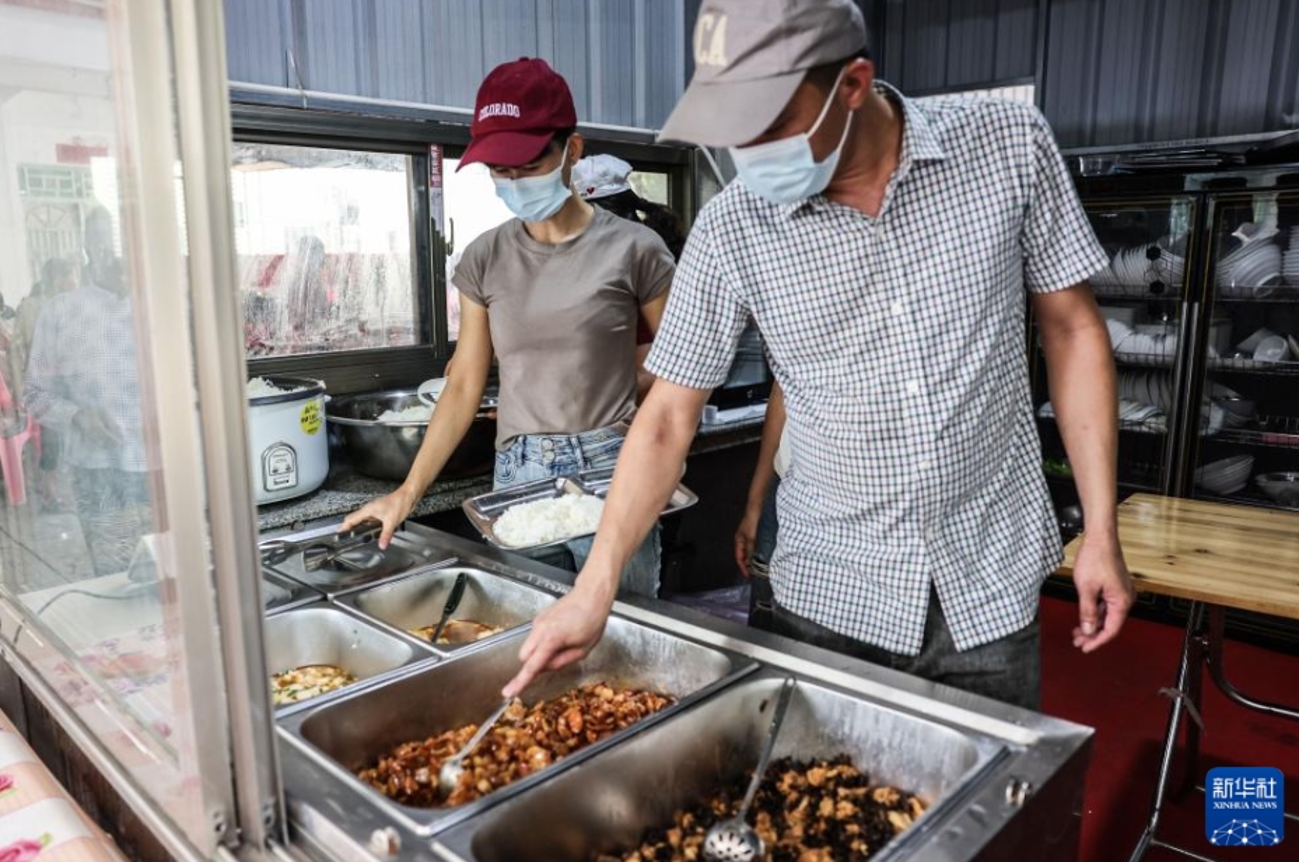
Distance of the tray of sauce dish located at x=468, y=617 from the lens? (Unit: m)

~1.97 meters.

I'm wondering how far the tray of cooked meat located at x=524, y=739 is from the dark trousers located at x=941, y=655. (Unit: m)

~0.51 meters.

